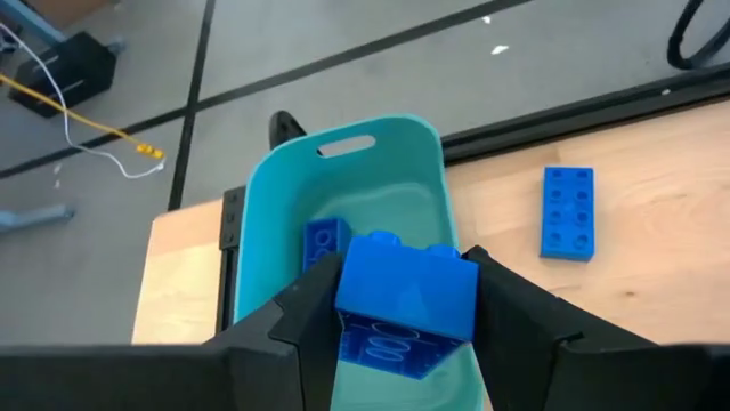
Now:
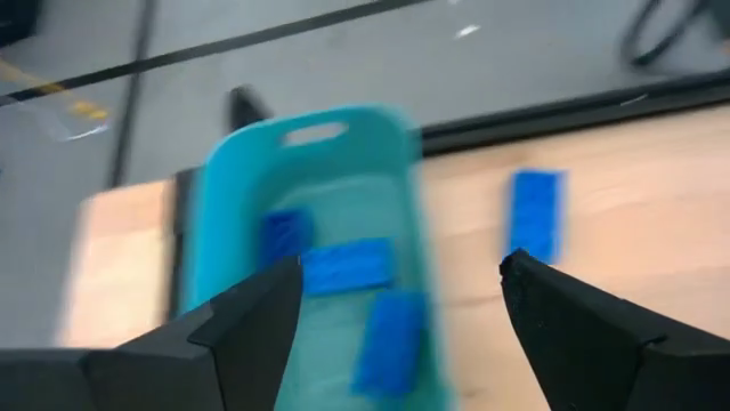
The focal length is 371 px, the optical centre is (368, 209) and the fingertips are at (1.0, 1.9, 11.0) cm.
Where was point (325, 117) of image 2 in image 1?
[358, 129]
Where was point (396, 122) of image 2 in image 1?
[428, 129]
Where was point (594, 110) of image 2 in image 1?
[627, 103]
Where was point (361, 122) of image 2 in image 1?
[393, 131]
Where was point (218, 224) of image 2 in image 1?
[262, 233]
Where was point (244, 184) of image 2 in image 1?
[284, 196]
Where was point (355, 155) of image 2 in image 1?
[389, 164]
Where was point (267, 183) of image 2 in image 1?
[306, 195]
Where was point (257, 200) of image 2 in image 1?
[297, 211]
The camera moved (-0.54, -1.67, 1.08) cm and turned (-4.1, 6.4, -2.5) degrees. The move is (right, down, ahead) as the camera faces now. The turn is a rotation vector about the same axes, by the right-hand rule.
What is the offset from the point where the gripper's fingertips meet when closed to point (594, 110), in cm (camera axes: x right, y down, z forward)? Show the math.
Same point in image 1: (627, 103)
Lens distortion: small
Without the rotation = (627, 103) rotated by (4.1, -6.4, 2.5) degrees = (579, 92)
Parallax in y = 92 − 110 = -18 px
Pixels from centre = 92 − 209 = -117 px
Depth = (focal length × move down − pixels from centre × move ahead) ÷ parallax = (371 × (-1.67) − (-117) × 1.08) ÷ (-18) = (-619.57 − (-126.36)) ÷ (-18) = -493.21 ÷ (-18) = 27.4 cm
Right of the camera ≈ 17.0 cm
Down from the camera ≈ -7.4 cm
Offset = (right, down, depth) − fingertips = (17.0, -7.4, 27.4) − (1.0, 1.9, 11.0) = (16.0, -9.3, 16.4) cm
Between the fingers? no
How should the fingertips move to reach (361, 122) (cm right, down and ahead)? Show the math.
Same point in image 1: (393, 131)
Lens distortion: small
Without the rotation = (393, 131) rotated by (4.1, -6.4, 2.5) degrees = (356, 103)
Parallax in y = 103 − 122 = -19 px
Pixels from centre = 103 − 209 = -106 px
Depth = (focal length × move down − pixels from centre × move ahead) ÷ parallax = (371 × (-1.67) − (-106) × 1.08) ÷ (-19) = (-619.57 − (-114.48)) ÷ (-19) = -505.09 ÷ (-19) = 26.6 cm
Right of the camera = (x − centre x) × depth ÷ focal length = (361 − 368) × 26.6 ÷ 371 = -0.5 cm
Down from the camera = (y − centre y) × depth ÷ focal length = (122 − 209) × 26.6 ÷ 371 = -6.2 cm
Offset = (right, down, depth) − fingertips = (-0.5, -6.2, 26.6) − (1.0, 1.9, 11.0) = (-1.5, -8.1, 15.6) cm
Between the fingers? no
